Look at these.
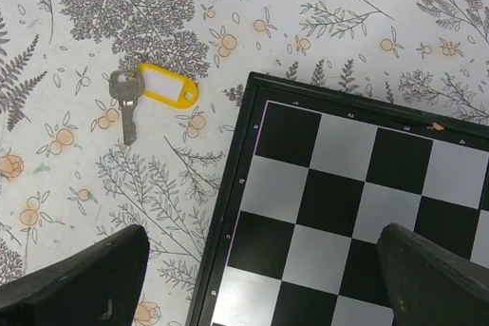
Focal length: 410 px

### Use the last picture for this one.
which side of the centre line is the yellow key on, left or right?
left

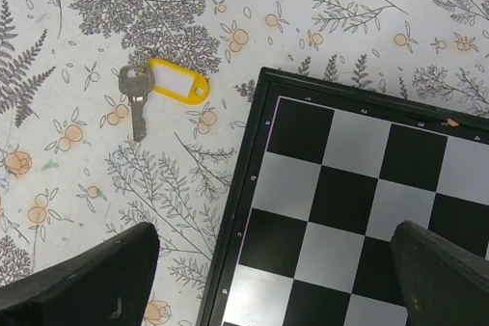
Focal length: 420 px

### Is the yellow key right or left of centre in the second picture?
left

